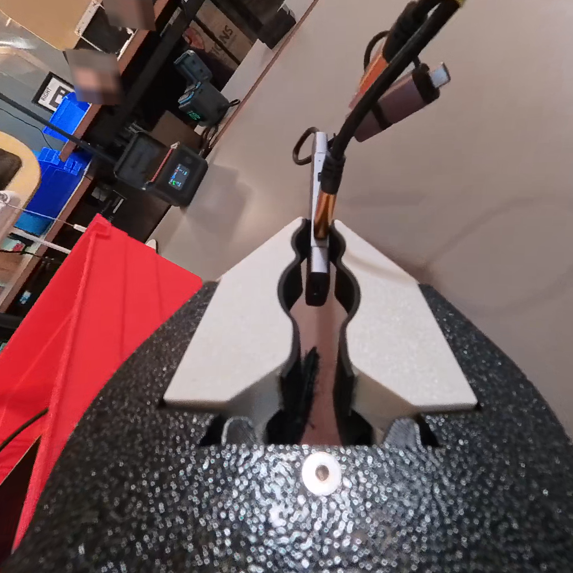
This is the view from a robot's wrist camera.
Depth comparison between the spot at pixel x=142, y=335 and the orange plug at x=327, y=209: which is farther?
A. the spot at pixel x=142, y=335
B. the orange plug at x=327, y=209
A
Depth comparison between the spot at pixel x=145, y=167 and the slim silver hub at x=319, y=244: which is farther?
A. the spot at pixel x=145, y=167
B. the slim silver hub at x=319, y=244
A
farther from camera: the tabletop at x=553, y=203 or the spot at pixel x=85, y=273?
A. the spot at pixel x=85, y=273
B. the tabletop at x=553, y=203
A
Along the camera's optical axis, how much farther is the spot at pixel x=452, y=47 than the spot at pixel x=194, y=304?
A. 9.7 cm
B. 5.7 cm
A
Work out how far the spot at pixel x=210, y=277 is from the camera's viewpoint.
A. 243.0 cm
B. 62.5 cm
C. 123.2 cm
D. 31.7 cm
D
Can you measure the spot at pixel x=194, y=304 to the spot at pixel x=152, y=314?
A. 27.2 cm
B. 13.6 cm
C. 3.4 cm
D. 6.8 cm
B
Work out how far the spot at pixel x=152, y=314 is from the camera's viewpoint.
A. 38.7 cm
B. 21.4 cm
B
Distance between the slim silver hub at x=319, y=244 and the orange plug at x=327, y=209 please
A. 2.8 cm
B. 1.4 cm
B
